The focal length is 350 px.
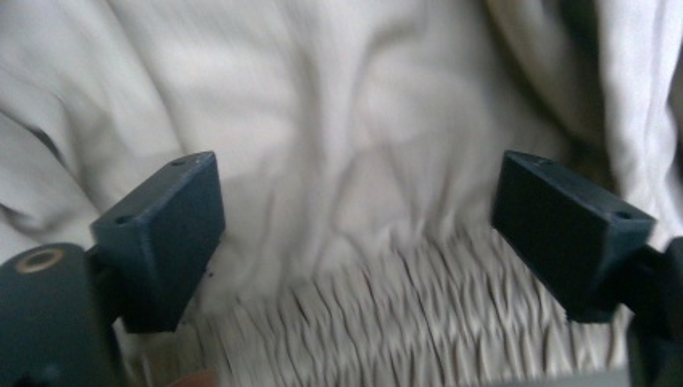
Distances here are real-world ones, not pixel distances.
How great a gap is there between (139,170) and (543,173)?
11.9 cm

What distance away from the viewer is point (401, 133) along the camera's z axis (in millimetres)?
128

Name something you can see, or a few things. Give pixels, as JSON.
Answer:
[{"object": "crumpled cloth", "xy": [355, 121]}]

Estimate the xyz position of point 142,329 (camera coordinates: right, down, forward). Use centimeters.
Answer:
(-3.7, 2.5, 6.5)

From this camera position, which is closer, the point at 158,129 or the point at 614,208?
the point at 614,208

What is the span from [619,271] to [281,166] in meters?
0.10

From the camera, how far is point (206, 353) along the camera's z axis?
0.405ft

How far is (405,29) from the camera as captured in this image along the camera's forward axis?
0.407 feet

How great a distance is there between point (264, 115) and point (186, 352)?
0.287 feet

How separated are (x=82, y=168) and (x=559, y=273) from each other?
0.14m

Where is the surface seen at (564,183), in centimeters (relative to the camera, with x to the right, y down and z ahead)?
(5.0, -0.2, 7.9)

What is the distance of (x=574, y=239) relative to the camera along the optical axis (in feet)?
0.24

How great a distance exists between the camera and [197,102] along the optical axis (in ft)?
0.40

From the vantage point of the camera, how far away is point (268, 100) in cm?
12.4

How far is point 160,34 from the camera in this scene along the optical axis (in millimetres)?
123

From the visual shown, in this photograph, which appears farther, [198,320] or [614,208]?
[198,320]

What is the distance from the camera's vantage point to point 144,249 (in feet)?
0.20
